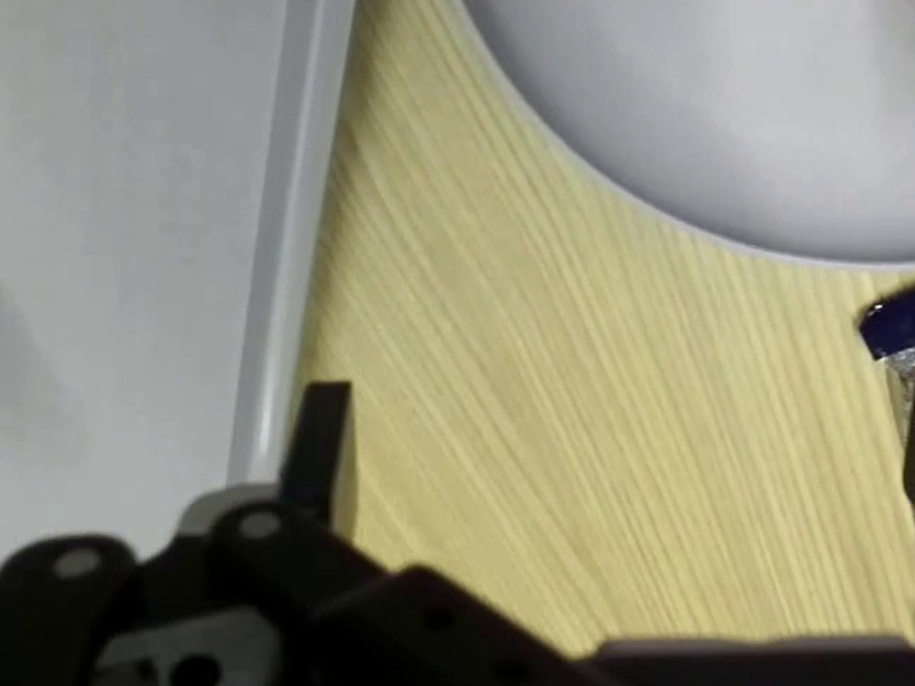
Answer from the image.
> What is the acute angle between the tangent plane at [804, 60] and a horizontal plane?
0°.
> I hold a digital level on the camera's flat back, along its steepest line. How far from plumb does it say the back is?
56°.
